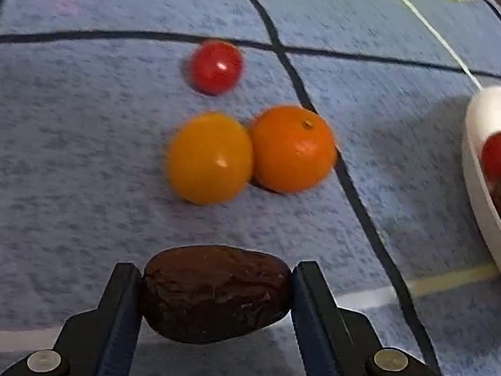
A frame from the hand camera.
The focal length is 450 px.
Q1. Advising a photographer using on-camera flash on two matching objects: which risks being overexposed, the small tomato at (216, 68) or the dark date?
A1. The dark date.

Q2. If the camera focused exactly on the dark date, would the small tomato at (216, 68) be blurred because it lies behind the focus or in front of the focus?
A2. Behind the focus.

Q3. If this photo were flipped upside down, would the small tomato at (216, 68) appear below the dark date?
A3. Yes.

